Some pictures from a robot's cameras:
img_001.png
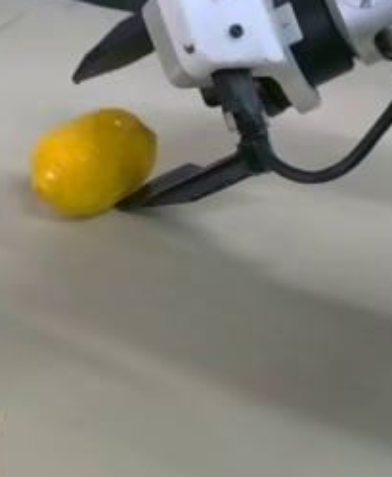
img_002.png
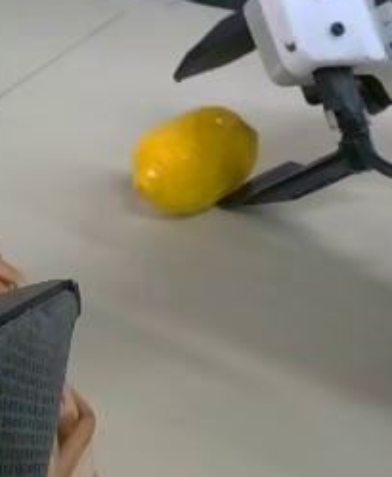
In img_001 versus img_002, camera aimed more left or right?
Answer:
right
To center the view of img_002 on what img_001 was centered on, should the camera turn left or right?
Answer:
right
